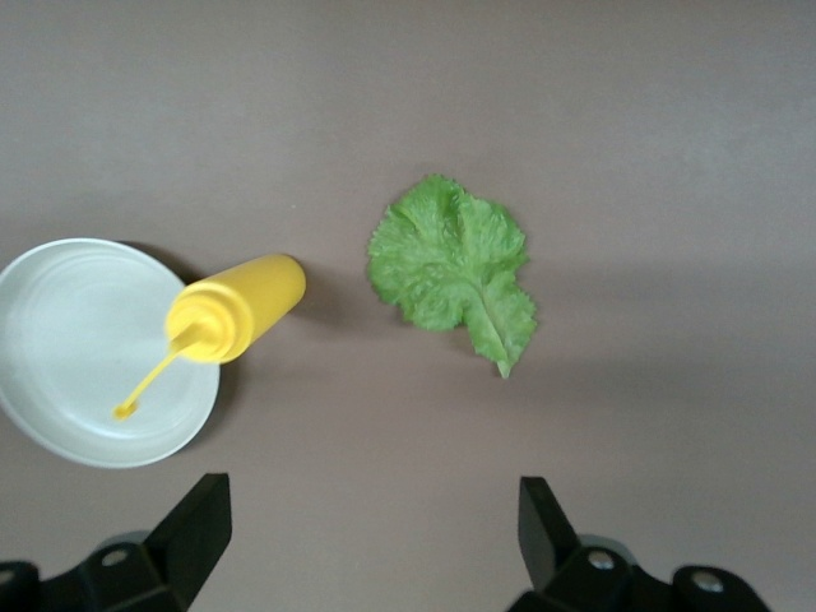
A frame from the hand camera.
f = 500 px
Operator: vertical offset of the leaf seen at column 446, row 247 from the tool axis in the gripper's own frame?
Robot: Up: 0.08 m.
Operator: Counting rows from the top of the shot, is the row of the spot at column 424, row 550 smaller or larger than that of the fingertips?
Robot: Larger.
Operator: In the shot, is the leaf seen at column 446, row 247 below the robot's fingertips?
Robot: No.
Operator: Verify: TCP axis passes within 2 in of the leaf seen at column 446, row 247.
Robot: No.
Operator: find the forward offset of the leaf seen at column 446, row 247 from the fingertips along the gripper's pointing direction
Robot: 0.23 m.
